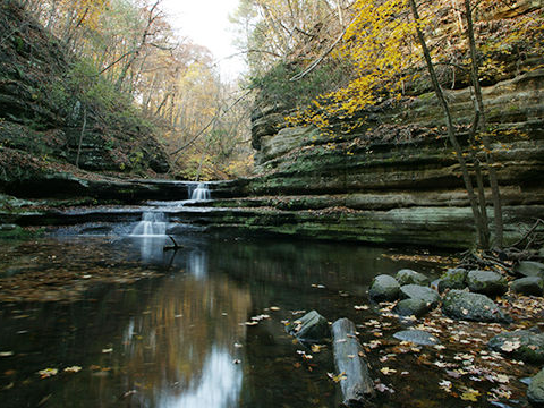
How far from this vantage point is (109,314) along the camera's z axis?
4.05 metres

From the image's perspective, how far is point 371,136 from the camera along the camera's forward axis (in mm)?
12685

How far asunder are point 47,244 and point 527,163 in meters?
15.5

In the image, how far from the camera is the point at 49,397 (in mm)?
2246

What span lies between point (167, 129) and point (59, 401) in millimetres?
31482

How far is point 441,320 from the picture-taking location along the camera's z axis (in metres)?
4.23

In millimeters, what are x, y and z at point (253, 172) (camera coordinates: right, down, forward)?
(-1256, -2031, 18416)

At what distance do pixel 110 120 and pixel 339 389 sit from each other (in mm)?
23616

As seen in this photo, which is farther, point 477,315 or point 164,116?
point 164,116

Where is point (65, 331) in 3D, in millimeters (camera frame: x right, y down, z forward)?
(-2579, 1585, 3426)

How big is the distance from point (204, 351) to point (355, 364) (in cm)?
167

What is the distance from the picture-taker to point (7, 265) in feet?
20.6

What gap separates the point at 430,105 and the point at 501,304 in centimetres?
917

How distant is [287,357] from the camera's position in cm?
313

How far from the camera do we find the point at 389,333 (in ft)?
12.3

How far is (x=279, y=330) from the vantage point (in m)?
3.86

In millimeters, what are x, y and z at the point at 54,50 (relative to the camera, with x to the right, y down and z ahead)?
(-13791, -9742, 17432)

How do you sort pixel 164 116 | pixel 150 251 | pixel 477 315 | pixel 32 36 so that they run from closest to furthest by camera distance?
pixel 477 315
pixel 150 251
pixel 32 36
pixel 164 116

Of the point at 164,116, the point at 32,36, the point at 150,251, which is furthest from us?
the point at 164,116

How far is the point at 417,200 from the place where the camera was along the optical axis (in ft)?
35.6

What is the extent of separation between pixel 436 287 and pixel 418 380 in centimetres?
352

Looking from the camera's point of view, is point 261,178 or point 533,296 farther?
point 261,178

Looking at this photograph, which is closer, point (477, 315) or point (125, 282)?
point (477, 315)
